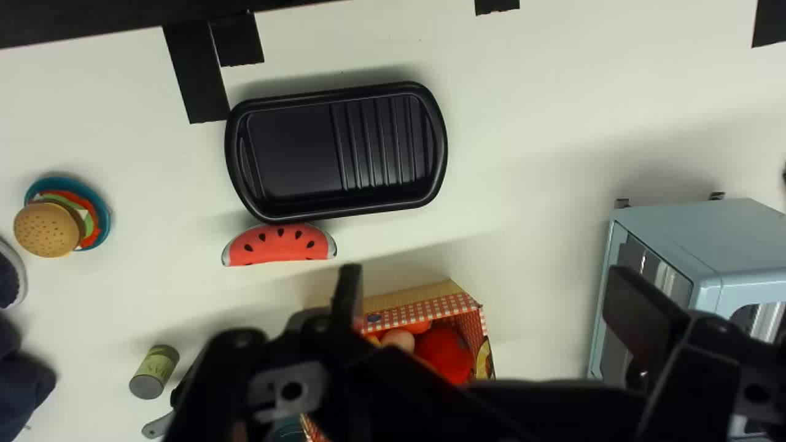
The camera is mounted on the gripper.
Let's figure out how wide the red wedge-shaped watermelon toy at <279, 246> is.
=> I'd estimate 4.4 cm.
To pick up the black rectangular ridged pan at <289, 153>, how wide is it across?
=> 15.2 cm
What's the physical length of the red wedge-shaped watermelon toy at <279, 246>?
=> Around 12.8 cm long.
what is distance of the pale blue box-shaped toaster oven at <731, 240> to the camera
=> 51.4 cm or so.
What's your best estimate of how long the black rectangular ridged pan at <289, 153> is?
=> I'd put the black rectangular ridged pan at <289, 153> at 25.8 cm.
